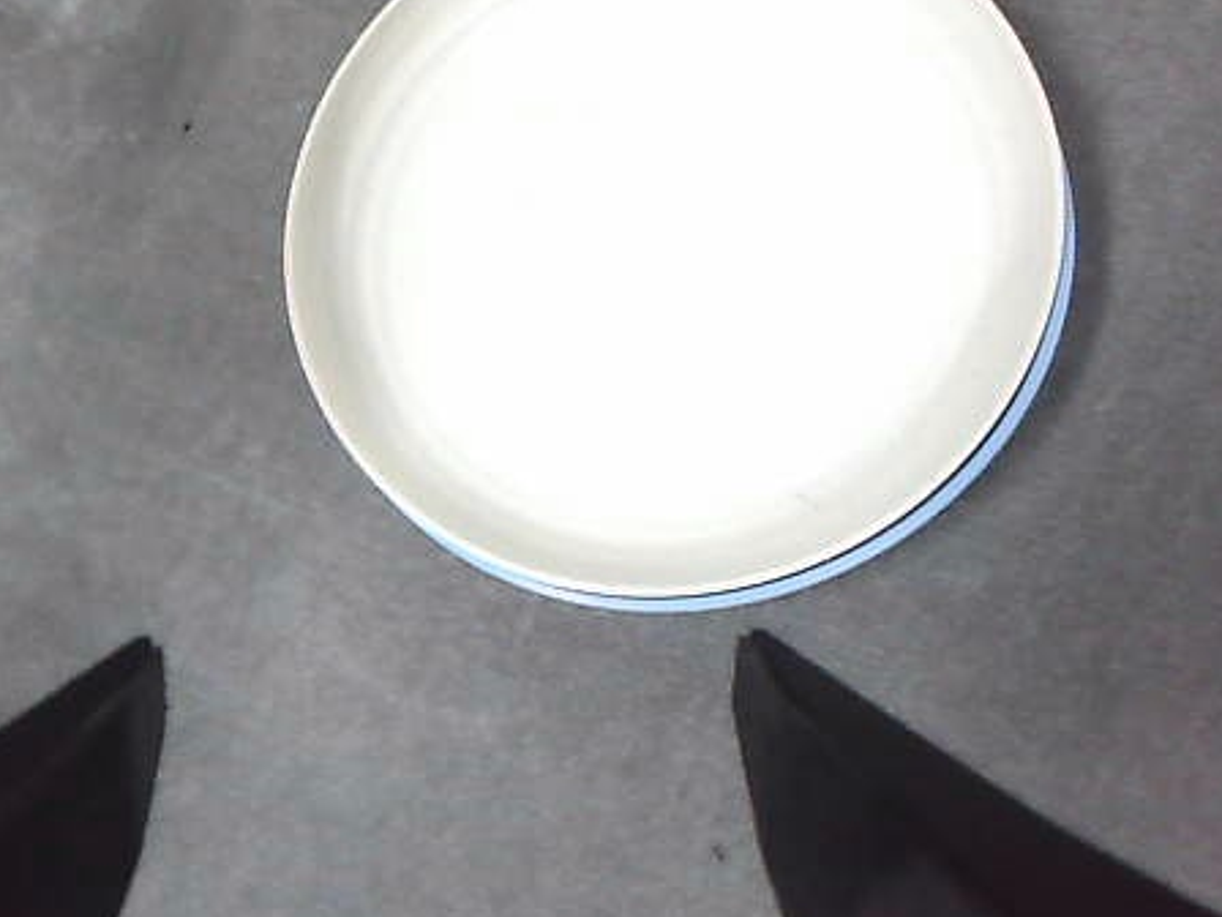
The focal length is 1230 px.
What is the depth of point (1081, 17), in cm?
34.5
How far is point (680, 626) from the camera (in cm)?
32.1
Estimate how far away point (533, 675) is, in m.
0.328
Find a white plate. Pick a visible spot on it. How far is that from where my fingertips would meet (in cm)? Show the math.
Where the fingertips would meet: pixel (457, 676), depth ≈ 12.3 cm
White plate: pixel (677, 219), depth ≈ 35.4 cm
Ahead = object depth - fingertip depth = 35.4 - 12.3 = 23.1 cm
Right of the fingertips ≈ 6.5 cm
Down from the fingertips ≈ -7.6 cm
Total distance = √(ahead² + right² + down²) = √(23.1² + 6.5² + (-7.6)²) = 25.2 cm
